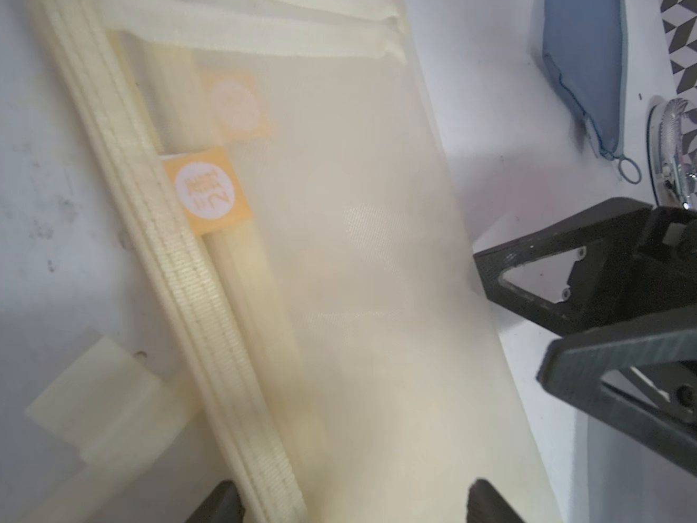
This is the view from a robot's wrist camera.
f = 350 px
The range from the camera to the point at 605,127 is 30.5 cm.
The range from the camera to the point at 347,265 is 13.1 cm.
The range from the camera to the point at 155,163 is 9.4 cm.
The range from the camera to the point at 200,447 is 9.7 cm.
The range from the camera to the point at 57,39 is 8.7 cm.
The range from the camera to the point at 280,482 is 9.7 cm.
